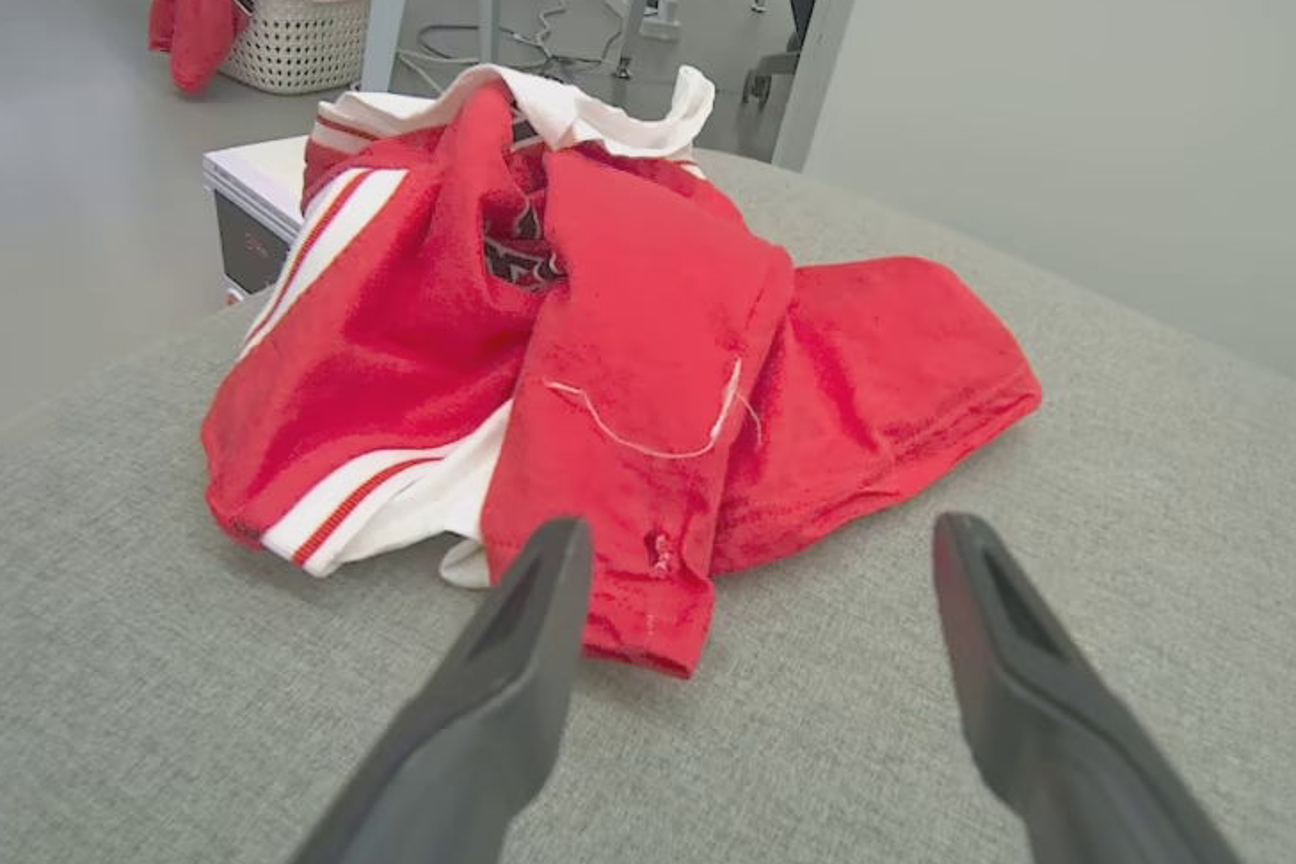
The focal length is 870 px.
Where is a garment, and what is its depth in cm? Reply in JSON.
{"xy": [623, 354], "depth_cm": 21.5}
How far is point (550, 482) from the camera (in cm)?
20.1
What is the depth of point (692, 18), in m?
2.011
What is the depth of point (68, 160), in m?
1.019
